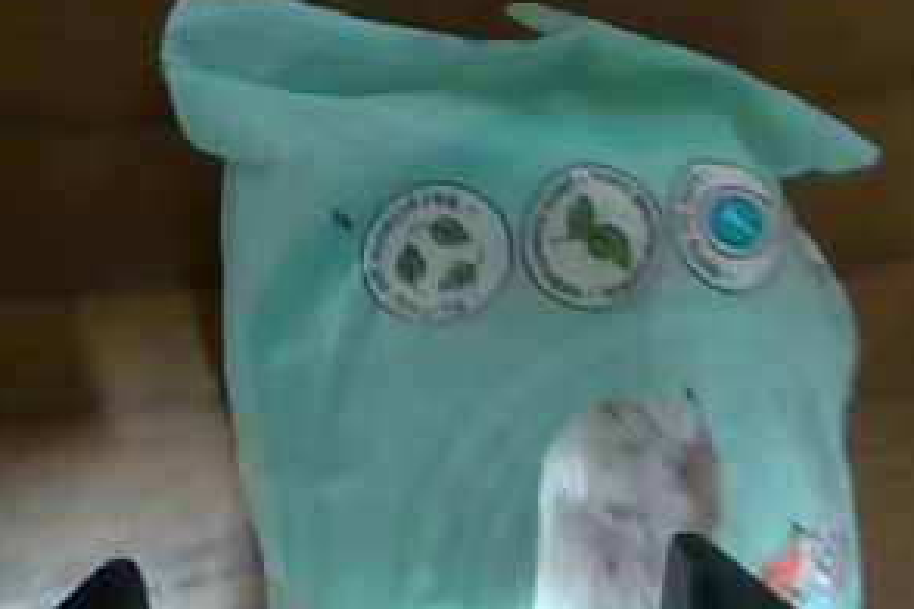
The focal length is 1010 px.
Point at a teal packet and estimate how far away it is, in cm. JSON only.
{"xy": [530, 278], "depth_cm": 9.6}
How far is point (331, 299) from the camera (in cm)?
9.6
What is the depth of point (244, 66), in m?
0.095
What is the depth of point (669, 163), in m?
0.100
